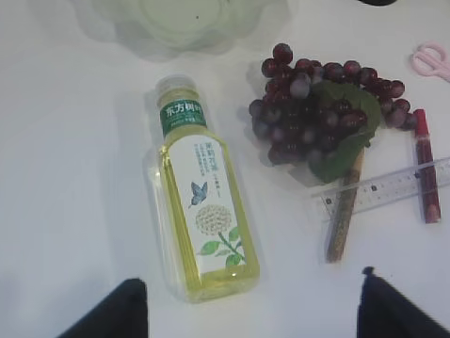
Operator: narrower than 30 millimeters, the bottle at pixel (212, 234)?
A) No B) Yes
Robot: A)
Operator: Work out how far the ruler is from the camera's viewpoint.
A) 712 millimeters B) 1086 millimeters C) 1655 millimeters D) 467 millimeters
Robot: D)
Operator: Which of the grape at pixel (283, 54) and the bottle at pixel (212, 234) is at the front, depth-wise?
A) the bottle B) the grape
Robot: A)
